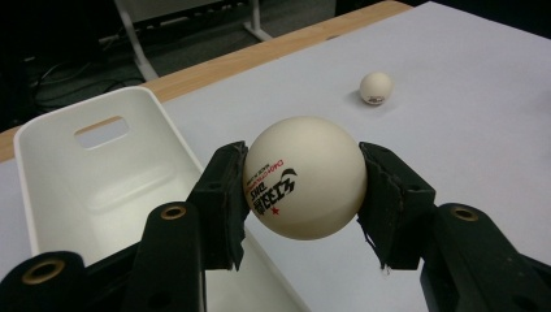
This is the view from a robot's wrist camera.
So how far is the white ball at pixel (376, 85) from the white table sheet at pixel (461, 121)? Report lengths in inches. 5
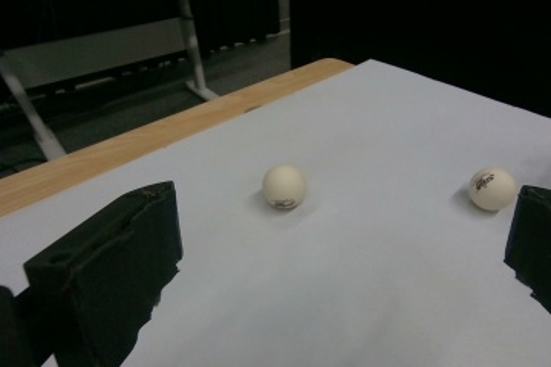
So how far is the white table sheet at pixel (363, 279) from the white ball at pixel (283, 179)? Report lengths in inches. 4
